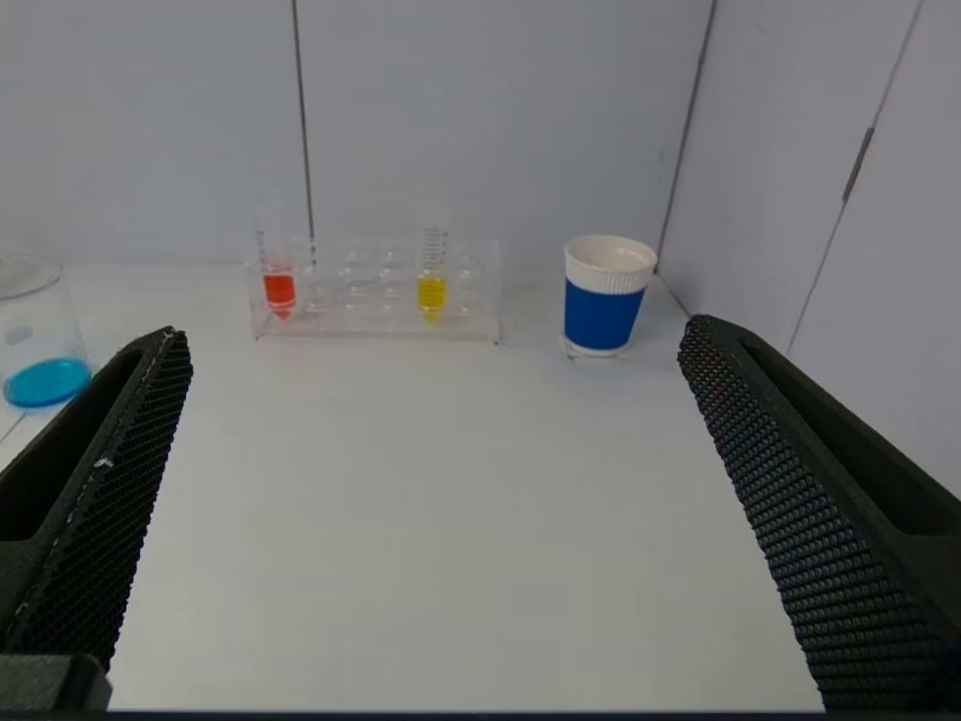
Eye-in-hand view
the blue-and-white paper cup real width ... 6.3 cm
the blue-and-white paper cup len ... 10.9 cm
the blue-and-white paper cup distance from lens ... 58.7 cm
